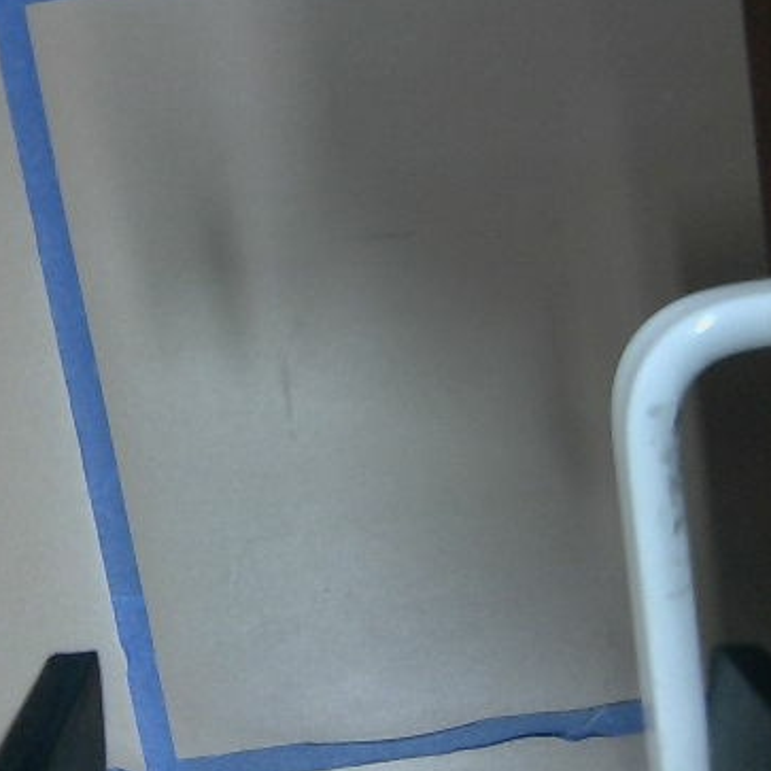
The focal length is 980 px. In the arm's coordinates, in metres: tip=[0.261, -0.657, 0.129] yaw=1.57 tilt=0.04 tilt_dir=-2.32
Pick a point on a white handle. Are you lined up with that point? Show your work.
White handle: pixel (712, 323)
Going straight down, the gripper lands at: (380, 472)
Error right in the picture ≈ 0.043 m
Error up in the picture ≈ 0.057 m
Picture right, in the arm's axes = (cos(yaw), sin(yaw)) = (cos(1.57), sin(1.57)) = (0.001, 1.000)
Picture up, in the arm's axes = (-sin(yaw), cos(yaw)) = (-1.000, 0.001)
Move = error right × picture right + error up × picture up = 0.043 × (0.001, 1.000) + 0.057 × (-1.000, 0.001) = (-0.057, 0.043) m
New position = tip + move = (0.261, -0.657) + (-0.057, 0.043) = (0.204, -0.614) m
Distance to move = √((-0.057)² + 0.043²) = 0.071 m
Lined up (within 0.02 m)? 0.071 ≥ 0.02, so no
